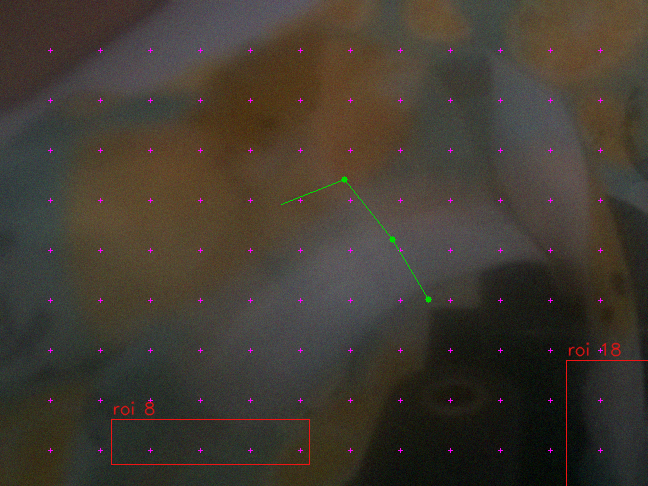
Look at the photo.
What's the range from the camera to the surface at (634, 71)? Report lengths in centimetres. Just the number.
25.0
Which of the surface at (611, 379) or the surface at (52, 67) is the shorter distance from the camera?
surface at (611, 379)
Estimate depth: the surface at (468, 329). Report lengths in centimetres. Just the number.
8.7
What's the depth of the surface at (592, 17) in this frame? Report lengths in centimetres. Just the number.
26.9
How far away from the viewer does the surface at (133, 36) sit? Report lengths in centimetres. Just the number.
35.6
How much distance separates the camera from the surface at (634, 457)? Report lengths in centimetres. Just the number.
7.4
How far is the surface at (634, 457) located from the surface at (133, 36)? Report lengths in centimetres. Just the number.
31.8
